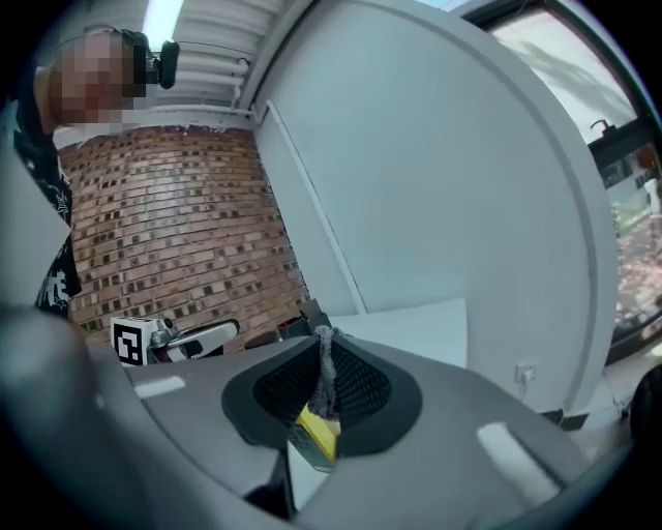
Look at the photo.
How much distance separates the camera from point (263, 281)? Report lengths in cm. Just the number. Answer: 84.3
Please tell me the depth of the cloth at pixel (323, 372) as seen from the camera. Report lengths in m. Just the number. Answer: 0.094
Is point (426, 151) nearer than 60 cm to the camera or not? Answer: yes
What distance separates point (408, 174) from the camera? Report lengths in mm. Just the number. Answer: 434
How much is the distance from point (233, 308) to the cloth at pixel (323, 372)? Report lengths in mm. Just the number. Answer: 793
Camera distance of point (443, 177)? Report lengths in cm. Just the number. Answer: 36.3
